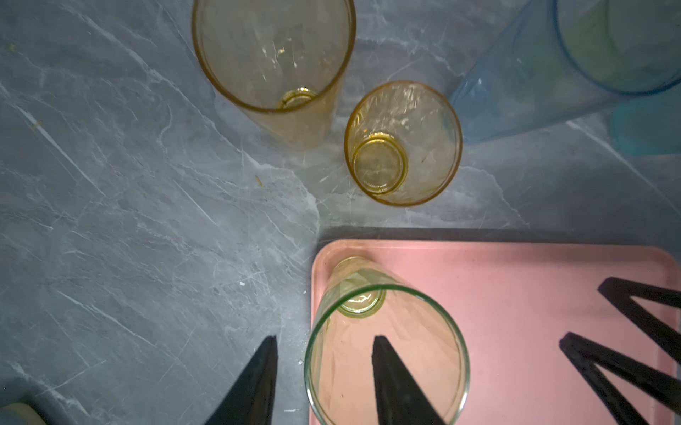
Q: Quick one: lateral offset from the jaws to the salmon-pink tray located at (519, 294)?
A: That's 21.1 centimetres right.
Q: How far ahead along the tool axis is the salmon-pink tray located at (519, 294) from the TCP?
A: Approximately 13.0 centimetres.
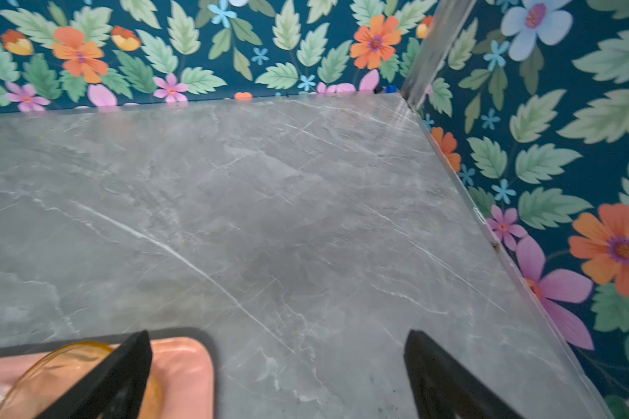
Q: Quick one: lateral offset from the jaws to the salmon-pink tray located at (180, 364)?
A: That's 9.2 centimetres left.
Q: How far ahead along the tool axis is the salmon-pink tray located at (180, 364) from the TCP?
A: Approximately 9.7 centimetres.
